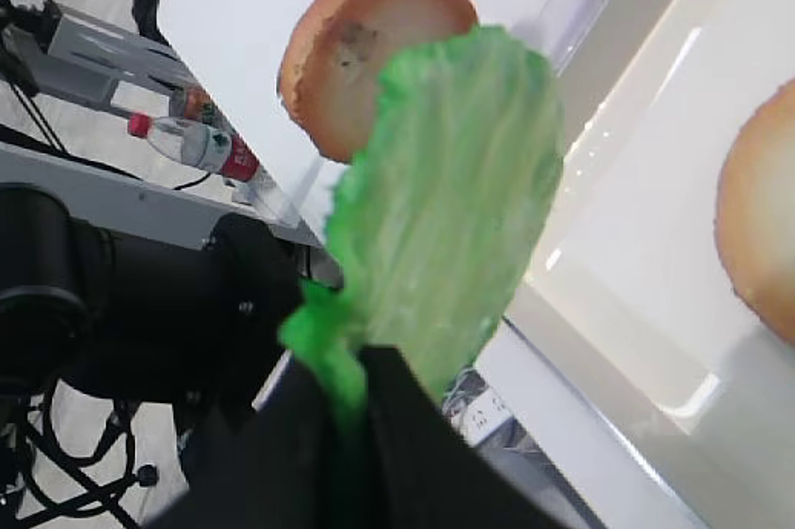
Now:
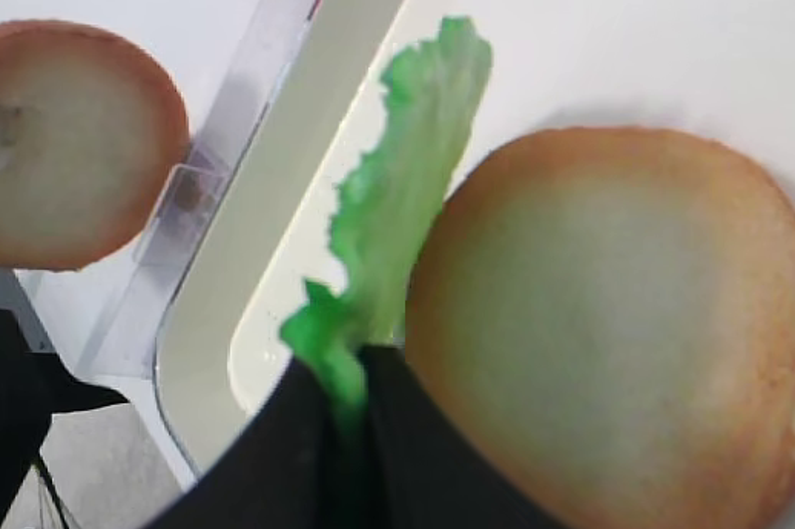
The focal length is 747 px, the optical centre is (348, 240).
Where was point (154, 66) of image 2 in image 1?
[467, 3]
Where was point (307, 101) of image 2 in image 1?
[613, 32]
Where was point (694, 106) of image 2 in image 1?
out of view
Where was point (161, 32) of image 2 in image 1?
out of view
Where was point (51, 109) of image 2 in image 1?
[395, 33]
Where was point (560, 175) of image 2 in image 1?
out of view
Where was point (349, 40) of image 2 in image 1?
out of view
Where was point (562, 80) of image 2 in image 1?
out of view
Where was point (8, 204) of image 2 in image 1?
[353, 107]
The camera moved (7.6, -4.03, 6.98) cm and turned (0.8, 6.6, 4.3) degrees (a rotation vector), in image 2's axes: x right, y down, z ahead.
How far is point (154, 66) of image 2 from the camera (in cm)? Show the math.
In image 1: (467, 3)
Lens distortion: small
With the camera's turn undone = (467, 3) rotated by (-0.8, -6.6, -4.3) degrees = (362, 12)
Parallax in x = 362 - 154 = 208 px
Pixels from centre = 362 - 348 = 14 px
Depth = (focal length * move right - pixels from centre * move ahead) / parallax = (747 * 7.6 - 14 * 6.98) / 208 = (5677.2 - 97.72) / 208 = 5579.48 / 208 = 26.8 cm
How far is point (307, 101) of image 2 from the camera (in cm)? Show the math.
In image 1: (613, 32)
Lens distortion: small
With the camera's turn undone = (613, 32) rotated by (-0.8, -6.6, -4.3) degrees = (504, 34)
Parallax in x = 504 - 307 = 197 px
Pixels from centre = 504 - 348 = 156 px
Depth = (focal length * move right - pixels from centre * move ahead) / parallax = (747 * 7.6 - 156 * 6.98) / 197 = (5677.2 - 1088.88) / 197 = 4588.32 / 197 = 23.3 cm
